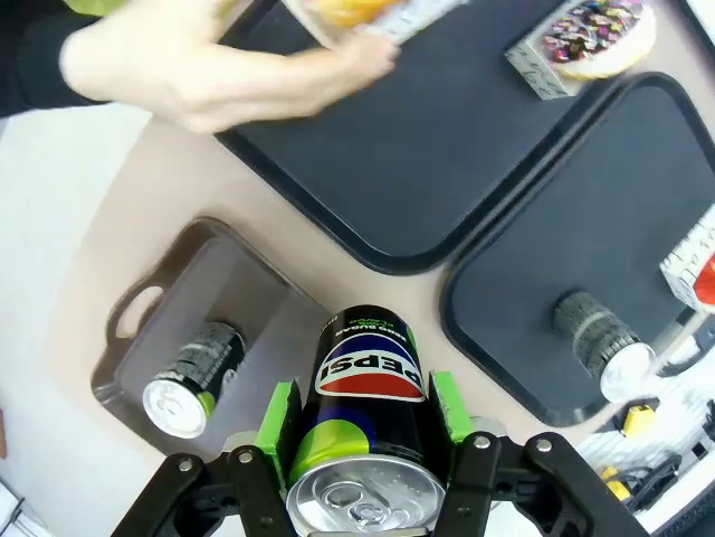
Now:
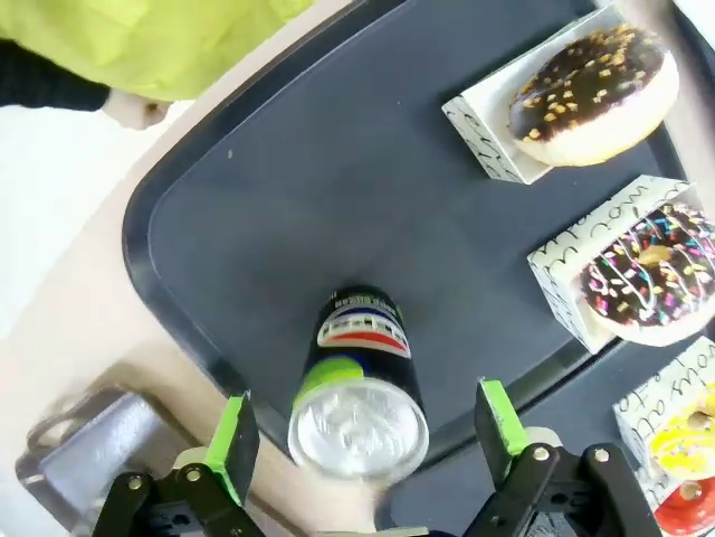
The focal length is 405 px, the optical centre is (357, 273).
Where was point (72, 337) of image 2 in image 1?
[150, 205]
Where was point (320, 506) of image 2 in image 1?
hidden
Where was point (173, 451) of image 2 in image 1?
[249, 289]
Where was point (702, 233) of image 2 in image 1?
out of view
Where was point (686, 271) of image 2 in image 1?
[605, 12]
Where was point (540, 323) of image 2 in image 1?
[529, 103]
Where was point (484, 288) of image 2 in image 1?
[476, 79]
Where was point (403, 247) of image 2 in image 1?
[410, 58]
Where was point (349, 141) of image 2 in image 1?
out of view
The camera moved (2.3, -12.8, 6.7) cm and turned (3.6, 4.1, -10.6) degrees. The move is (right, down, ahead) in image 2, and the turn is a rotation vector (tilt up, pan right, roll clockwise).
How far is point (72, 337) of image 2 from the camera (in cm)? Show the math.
In image 1: (150, 205)
Lens distortion: too large to triangulate
Depth ≈ 26.1 cm
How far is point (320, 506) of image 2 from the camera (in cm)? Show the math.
In image 1: hidden, so can't triangulate
Depth ≈ 29.8 cm
